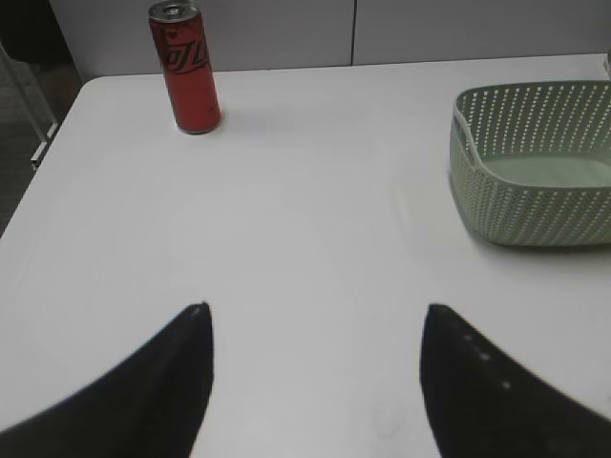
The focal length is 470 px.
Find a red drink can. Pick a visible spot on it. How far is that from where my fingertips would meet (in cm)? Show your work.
Where the fingertips would meet: at (316, 342), depth ~ 12.0 cm
Red drink can: at (186, 68), depth ~ 50.8 cm
Ahead = object depth - fingertip depth = 50.8 - 12.0 = 38.8 cm
Right of the fingertips ~ -13.4 cm
Down from the fingertips ~ -19.2 cm
Total distance = sqrt(ahead**2 + right**2 + down**2) = sqrt(38.8**2 + (-13.4)**2 + (-19.2)**2) = 45.3 cm
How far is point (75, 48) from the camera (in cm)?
64.5
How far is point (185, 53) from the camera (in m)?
0.496
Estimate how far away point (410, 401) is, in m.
0.352
